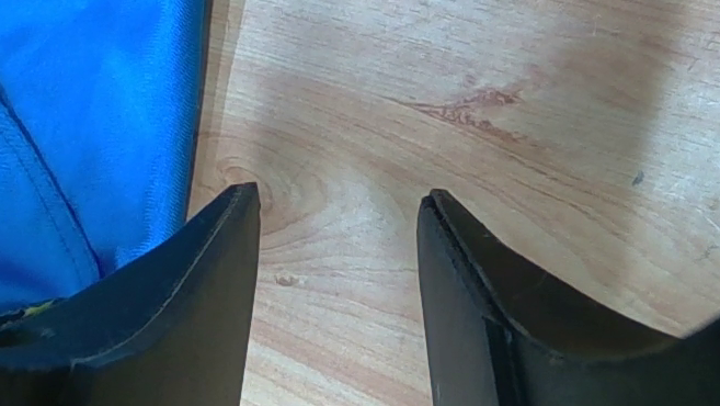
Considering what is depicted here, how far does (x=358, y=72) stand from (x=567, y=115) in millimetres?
48

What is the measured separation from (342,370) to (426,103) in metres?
0.07

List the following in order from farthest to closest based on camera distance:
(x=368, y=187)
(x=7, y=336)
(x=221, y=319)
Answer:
(x=368, y=187)
(x=221, y=319)
(x=7, y=336)

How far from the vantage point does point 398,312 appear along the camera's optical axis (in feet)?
0.59

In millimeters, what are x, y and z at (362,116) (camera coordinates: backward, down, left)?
(-168, -21, 0)

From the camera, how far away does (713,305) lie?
5.97 inches

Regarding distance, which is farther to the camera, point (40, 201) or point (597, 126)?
point (40, 201)

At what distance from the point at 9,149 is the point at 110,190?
3.8cm

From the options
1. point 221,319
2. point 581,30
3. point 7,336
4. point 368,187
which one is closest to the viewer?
point 7,336

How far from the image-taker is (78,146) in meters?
0.20

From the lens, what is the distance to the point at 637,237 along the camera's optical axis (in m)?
0.15

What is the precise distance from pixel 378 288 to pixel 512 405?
0.372ft

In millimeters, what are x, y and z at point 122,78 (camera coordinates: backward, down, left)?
(-185, -33, 64)

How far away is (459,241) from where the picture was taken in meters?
0.11

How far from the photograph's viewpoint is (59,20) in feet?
0.62

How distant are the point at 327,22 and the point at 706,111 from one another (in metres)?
0.08

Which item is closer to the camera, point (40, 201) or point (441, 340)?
point (441, 340)

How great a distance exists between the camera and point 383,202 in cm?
17.2

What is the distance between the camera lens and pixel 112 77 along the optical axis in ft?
0.61

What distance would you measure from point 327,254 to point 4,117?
0.348 feet

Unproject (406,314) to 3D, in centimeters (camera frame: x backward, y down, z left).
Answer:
(-17.9, 2.7, -1.1)

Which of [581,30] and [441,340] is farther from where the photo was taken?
[581,30]

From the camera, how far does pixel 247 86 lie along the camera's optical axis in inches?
6.95
